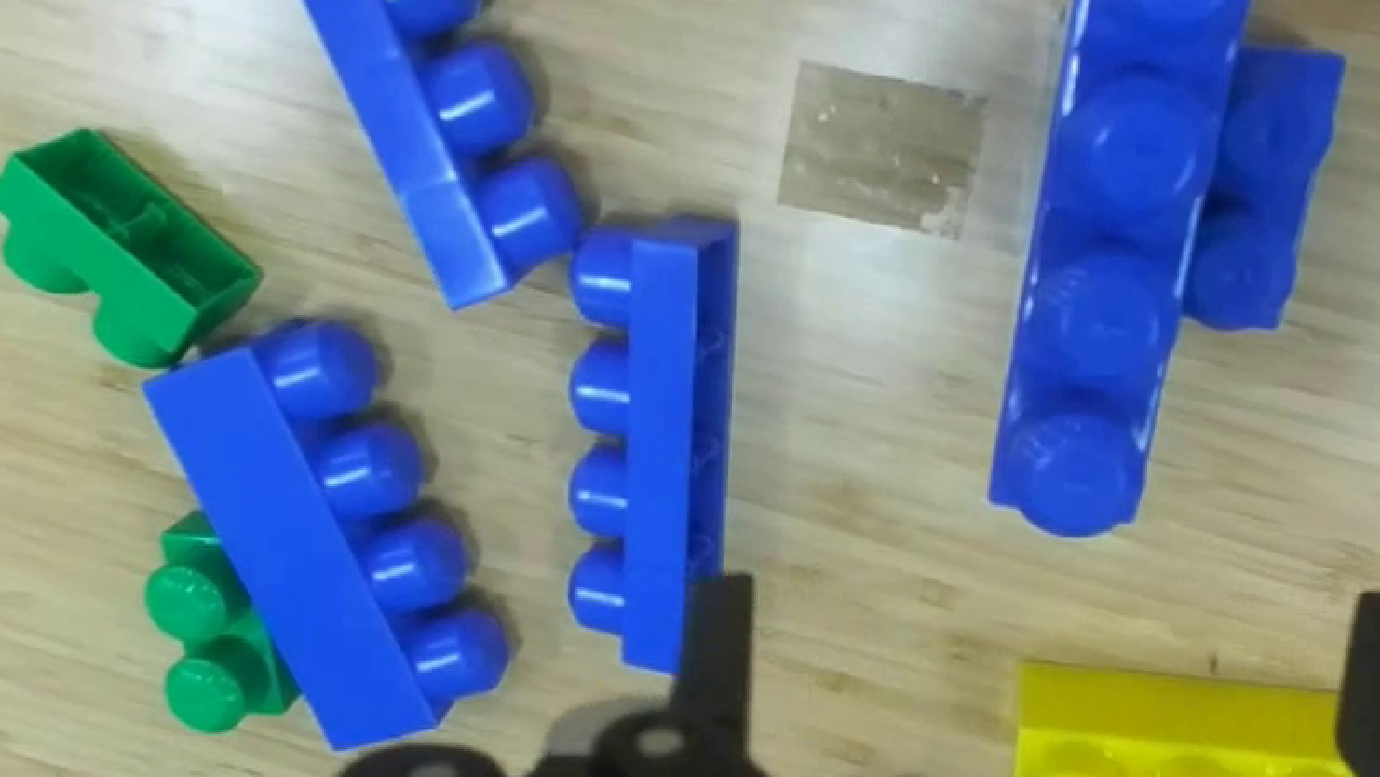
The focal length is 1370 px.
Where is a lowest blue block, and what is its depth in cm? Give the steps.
Pixel: (1265, 190)
Endpoints: (1230, 330), (1296, 49)
Span in the image = sqrt((1296 - 1230)**2 + (330 - 49)**2) = 289 px
Actual span ~ 6.1 cm
Distance = focal length * actual span / span in the image = 1370 * 6.1 / 289 = 28.9 cm
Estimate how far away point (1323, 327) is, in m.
0.362
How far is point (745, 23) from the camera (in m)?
0.356
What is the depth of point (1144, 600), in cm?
39.9
